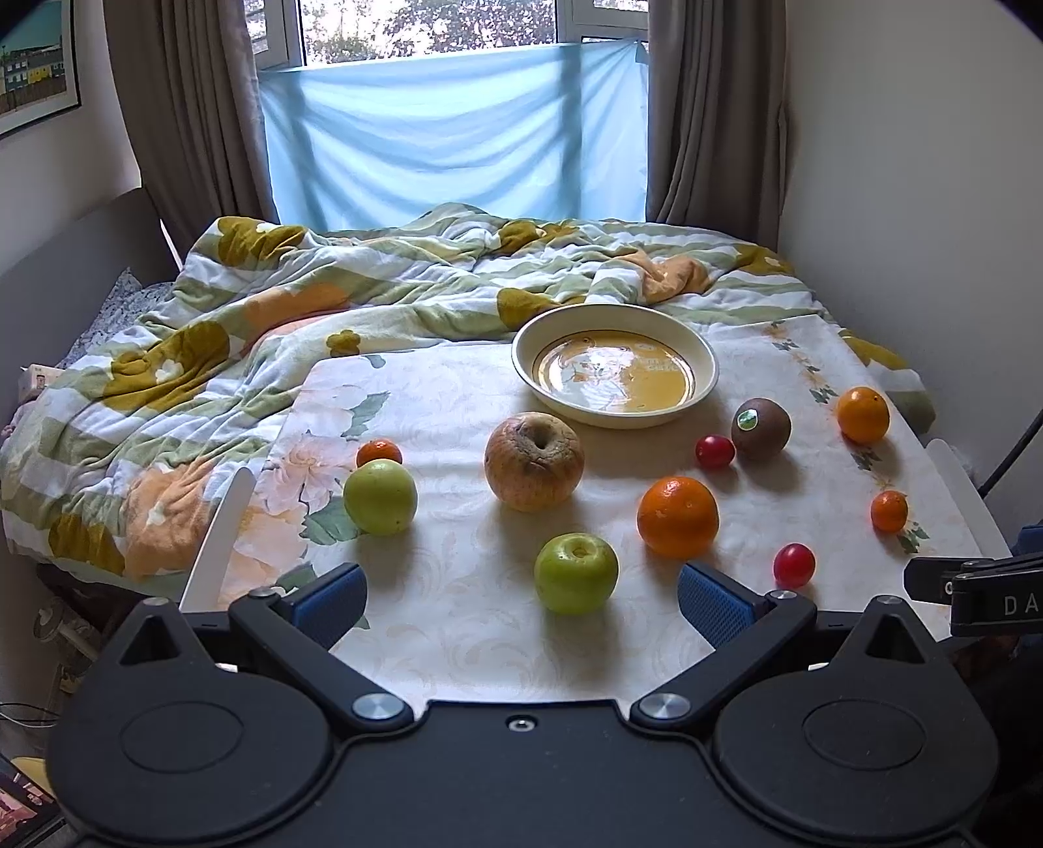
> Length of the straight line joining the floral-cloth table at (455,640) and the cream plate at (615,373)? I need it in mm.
295 millimetres
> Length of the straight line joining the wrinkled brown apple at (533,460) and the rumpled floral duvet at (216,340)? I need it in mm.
891 millimetres
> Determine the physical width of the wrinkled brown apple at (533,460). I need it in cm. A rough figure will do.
7 centimetres
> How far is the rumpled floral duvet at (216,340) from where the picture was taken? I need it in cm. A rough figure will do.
86 centimetres
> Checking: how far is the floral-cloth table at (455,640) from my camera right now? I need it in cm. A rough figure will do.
28 centimetres
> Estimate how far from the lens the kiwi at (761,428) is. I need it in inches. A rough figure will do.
14 inches
